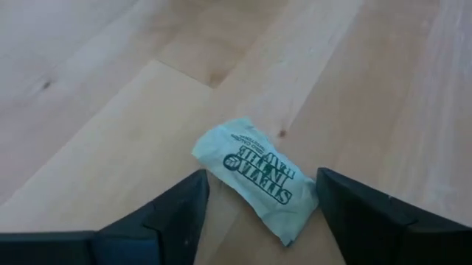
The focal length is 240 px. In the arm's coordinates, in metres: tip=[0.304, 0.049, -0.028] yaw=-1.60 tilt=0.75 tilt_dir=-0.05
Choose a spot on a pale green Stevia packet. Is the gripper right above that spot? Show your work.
Pale green Stevia packet: at (234, 151)
Spot straight below the gripper: (260, 176)
Error right in the image ≈ -0.011 m
Error up in the image ≈ 0.006 m
Image right, in the arm's axes = (cos(yaw), sin(yaw)) = (cos(-1.60), sin(-1.60)) = (-0.029, -1.000)
Image up, in the arm's axes = (-sin(yaw), cos(yaw)) = (1.000, -0.029)
Move = error right · image right + error up · image up = -0.011 · (-0.029, -1.000) + 0.006 · (1.000, -0.029) = (0.006, 0.011) m
New position = tip + move = (0.304, 0.049) + (0.006, 0.011) = (0.310, 0.060) m
Distance to move = √(0.006² + 0.011²) = 0.013 m
Lined up (within 0.02 m)? 0.013 < 0.02, so yes
